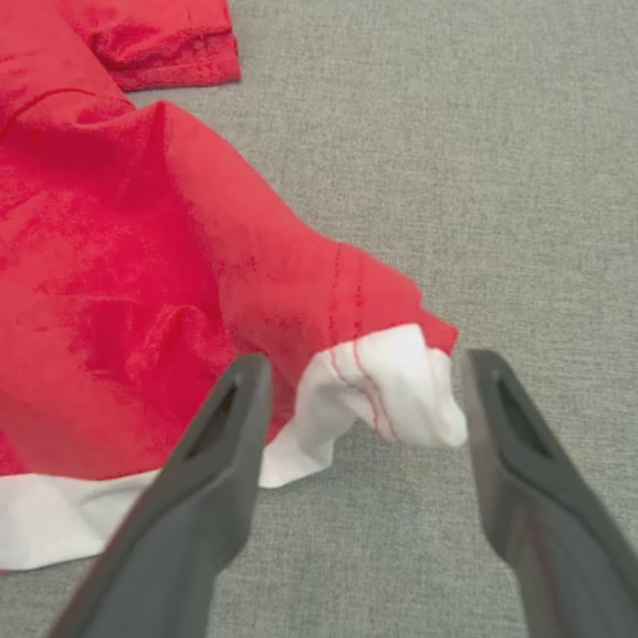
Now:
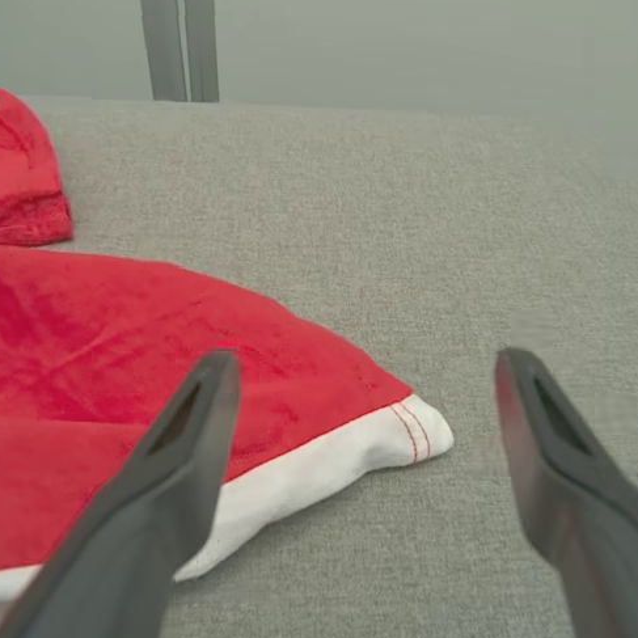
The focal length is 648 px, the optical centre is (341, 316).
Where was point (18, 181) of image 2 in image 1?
[186, 10]
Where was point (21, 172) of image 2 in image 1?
out of view
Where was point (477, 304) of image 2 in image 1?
out of view
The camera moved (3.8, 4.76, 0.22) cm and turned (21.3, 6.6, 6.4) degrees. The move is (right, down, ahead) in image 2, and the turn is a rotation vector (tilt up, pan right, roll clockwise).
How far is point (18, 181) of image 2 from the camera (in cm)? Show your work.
Match in image 1: (186, 10)
Lens distortion: small
Without the rotation = (186, 10) rotated by (-21.3, -6.6, -6.4) degrees = (103, 287)
Shift in y = 287 − 181 = 106 px
Pixels from centre = 287 − 316 = -29 px
Depth = (focal length × move down − pixels from centre × move ahead) ÷ shift = (648 × 4.76 − (-29) × 0.22) ÷ 106 = (3084.48 − (-6.38)) ÷ 106 = 3090.86 ÷ 106 = 29.2 cm
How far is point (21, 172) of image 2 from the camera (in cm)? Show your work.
Match in image 1: out of view, so can't triangulate
Estimated depth ≈ 30.3 cm
